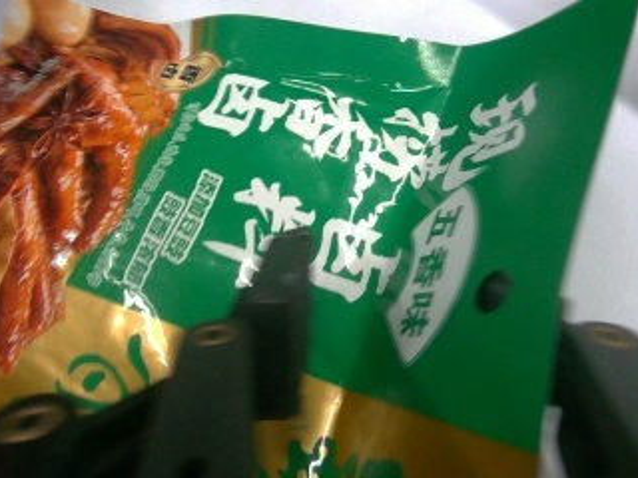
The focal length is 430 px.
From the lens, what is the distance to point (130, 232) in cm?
12.1

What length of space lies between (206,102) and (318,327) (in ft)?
0.26

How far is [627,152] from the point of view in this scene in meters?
0.12

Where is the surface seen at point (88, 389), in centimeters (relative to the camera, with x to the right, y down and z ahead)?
(-5.7, 3.7, 11.0)

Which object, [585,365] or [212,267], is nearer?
[585,365]

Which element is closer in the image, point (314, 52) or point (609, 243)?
point (609, 243)

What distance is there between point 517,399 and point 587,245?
0.07m

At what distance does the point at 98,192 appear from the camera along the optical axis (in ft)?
0.43

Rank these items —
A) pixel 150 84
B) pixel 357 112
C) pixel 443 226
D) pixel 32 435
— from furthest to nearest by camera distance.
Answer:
pixel 150 84 → pixel 357 112 → pixel 443 226 → pixel 32 435

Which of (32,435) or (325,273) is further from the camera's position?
(325,273)

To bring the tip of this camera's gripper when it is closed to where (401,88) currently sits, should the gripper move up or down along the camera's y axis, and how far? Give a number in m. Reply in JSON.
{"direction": "up", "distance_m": 0.050}

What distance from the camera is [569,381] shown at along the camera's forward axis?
0.213 ft

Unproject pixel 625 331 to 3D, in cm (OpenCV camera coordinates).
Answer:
(5.1, 1.5, 6.8)

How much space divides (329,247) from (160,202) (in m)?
0.05

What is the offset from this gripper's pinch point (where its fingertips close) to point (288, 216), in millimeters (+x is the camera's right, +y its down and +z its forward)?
(-24, -12, 2)

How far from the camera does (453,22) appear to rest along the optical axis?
0.518 feet

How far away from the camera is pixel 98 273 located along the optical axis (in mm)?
119

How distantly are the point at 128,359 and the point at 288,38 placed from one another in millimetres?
104

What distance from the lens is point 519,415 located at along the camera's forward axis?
6.6 cm

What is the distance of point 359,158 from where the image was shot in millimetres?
117

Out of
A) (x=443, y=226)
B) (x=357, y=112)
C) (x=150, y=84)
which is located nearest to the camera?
(x=443, y=226)

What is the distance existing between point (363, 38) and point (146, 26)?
0.09 metres

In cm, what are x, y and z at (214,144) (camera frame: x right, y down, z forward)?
(-3.0, -2.7, 12.8)

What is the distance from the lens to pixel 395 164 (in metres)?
0.12

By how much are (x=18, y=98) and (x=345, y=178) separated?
13.1 centimetres

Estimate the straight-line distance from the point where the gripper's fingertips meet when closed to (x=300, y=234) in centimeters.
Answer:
2.2

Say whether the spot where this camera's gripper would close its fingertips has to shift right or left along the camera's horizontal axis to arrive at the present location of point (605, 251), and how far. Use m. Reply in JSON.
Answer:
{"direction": "right", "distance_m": 0.060}
